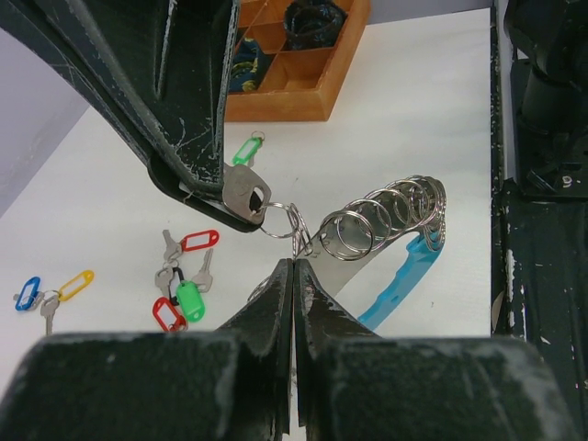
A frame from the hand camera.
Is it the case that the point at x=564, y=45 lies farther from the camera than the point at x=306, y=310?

Yes

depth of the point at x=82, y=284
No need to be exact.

43 centimetres

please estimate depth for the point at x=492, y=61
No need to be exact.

45 centimetres

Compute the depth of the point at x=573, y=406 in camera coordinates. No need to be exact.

24 centimetres

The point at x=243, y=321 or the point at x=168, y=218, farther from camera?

The point at x=168, y=218

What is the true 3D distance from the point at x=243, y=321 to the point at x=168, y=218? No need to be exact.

40 centimetres

